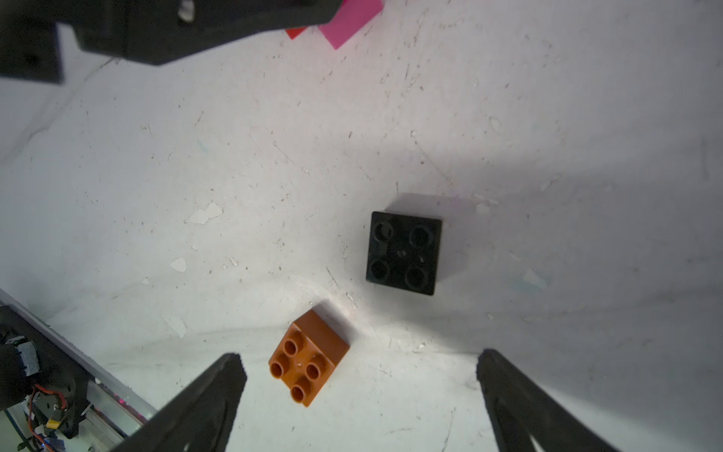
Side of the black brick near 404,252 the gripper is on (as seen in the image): left
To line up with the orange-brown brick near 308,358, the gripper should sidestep left.
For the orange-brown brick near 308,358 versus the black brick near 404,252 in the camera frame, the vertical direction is down.
